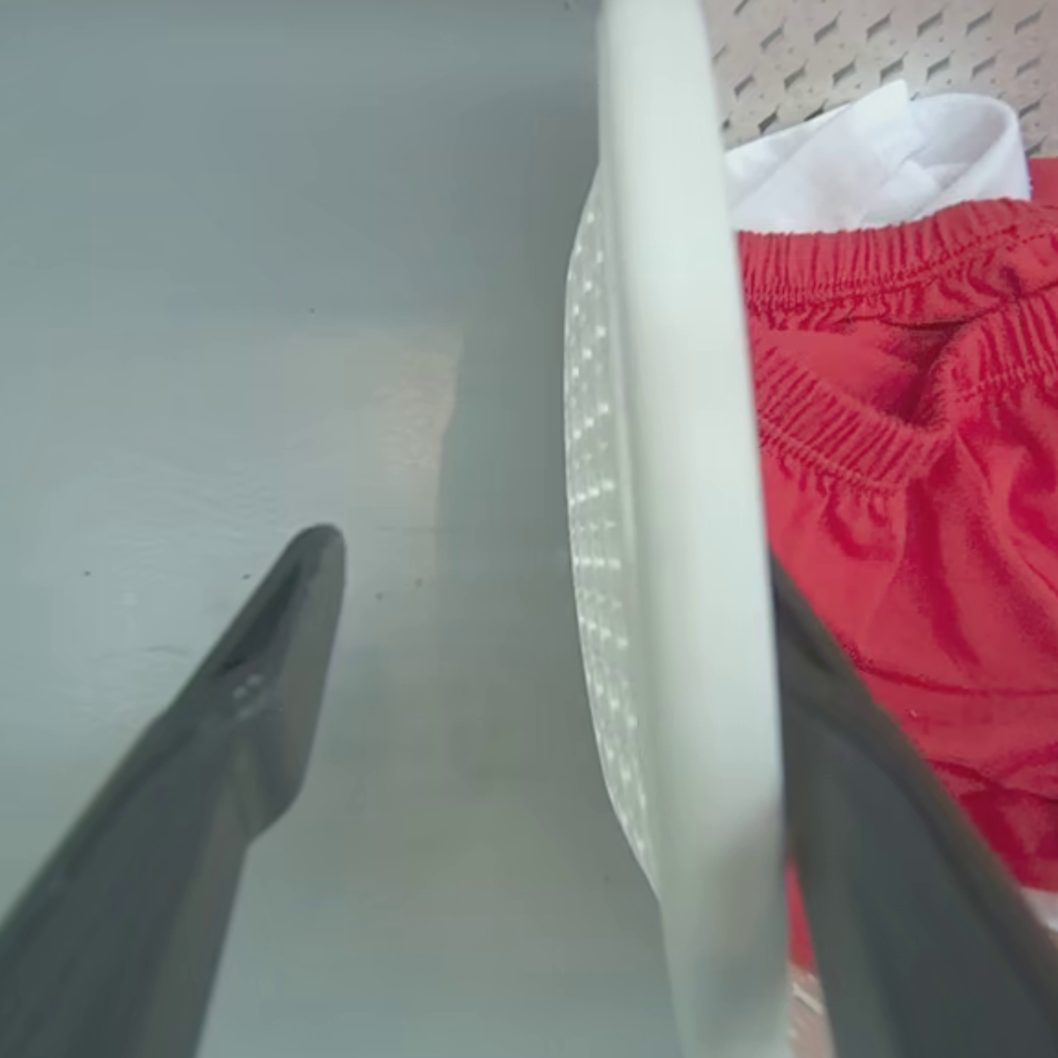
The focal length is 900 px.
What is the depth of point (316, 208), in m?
0.246
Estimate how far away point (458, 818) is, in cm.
24.1
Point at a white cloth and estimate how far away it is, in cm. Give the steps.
Position in the image: (891, 158)
Endpoints: (862, 98), (885, 225)
Apparent size = sqrt((885 - 862)**2 + (225 - 98)**2) = 129 px
Physical size ~ 3.0 cm
Depth = focal length * physical size / apparent size = 900 * 3.0 / 129 = 20.9 cm
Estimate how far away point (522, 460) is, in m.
0.250
